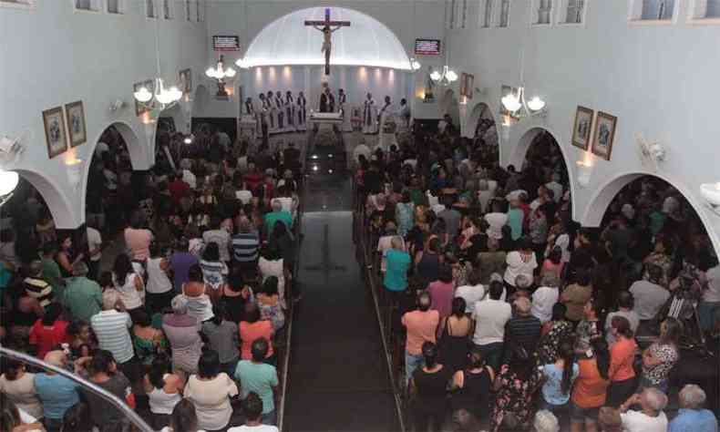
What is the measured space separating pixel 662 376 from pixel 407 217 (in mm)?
4340

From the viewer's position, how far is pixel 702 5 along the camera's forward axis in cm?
665

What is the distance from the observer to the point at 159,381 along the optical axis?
5.11m

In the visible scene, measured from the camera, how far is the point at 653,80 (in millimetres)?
7543

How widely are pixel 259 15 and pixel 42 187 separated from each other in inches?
460

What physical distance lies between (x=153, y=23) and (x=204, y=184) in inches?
164

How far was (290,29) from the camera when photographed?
22.5m

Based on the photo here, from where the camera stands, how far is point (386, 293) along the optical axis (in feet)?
26.7

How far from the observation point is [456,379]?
5.12m

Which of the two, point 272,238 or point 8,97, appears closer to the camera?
point 8,97

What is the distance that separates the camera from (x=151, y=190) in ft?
36.5

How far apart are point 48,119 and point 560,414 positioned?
6825 mm

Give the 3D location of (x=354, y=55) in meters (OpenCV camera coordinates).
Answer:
(-0.22, -6.07, 23.34)

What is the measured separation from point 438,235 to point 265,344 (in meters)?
3.45

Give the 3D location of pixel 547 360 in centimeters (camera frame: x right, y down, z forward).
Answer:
(167, 129, 552)

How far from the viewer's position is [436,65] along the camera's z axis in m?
19.4

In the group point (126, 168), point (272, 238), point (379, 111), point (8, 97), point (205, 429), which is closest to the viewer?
point (205, 429)

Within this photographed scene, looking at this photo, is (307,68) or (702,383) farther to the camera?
(307,68)

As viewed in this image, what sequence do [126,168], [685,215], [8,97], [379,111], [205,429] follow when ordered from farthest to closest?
[379,111] → [126,168] → [685,215] → [8,97] → [205,429]

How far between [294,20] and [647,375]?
19.2m

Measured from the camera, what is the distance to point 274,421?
5824 mm

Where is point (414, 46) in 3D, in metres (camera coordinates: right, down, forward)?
(1.67, -5.21, 19.05)

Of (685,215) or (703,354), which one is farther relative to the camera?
(685,215)
